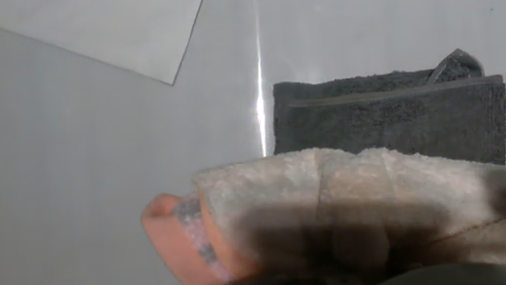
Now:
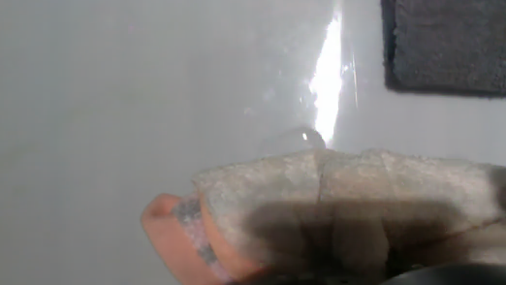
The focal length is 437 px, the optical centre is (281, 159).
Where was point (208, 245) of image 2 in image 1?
moved
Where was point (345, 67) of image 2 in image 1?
hidden
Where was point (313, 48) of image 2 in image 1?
hidden
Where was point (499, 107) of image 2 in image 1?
hidden
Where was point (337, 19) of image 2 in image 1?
hidden
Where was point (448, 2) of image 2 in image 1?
hidden
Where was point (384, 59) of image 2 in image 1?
hidden
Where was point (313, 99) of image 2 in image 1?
hidden
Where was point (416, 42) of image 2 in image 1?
hidden
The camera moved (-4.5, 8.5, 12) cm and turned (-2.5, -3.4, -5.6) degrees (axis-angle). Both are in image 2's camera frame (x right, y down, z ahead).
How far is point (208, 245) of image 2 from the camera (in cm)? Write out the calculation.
Match in image 1: it moved, so can't triangulate
Estimated depth: about 16.0 cm
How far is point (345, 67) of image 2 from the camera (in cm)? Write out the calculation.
Match in image 1: hidden, so can't triangulate
Estimated depth: about 27.5 cm
